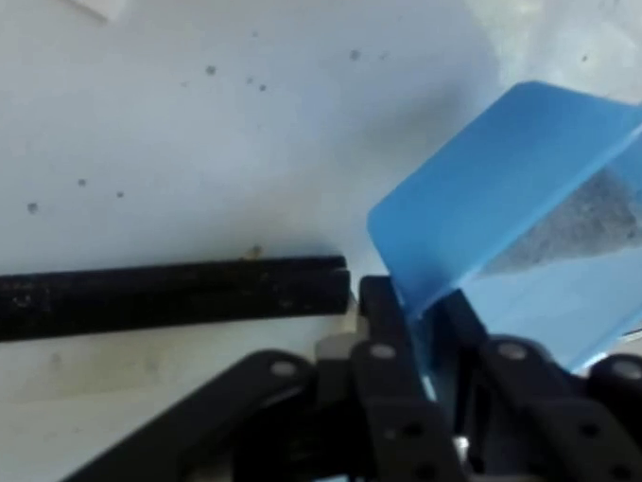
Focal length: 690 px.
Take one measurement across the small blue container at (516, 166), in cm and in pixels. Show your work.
Real span ≈ 6.7 cm
Opposite edges: (478, 117), (634, 325)
Apparent span = √((634 - 478)² + (325 - 117)²) = 260 px
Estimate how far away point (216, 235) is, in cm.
19.7
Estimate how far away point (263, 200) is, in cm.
19.4
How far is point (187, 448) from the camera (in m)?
0.099
